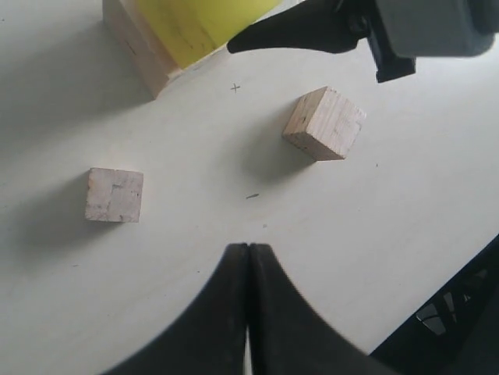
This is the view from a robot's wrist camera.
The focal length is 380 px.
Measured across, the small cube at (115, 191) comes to 0.038 m.
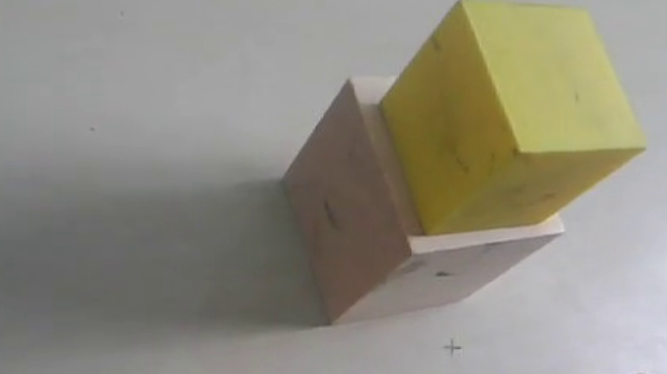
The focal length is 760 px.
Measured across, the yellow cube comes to 0.081 m.
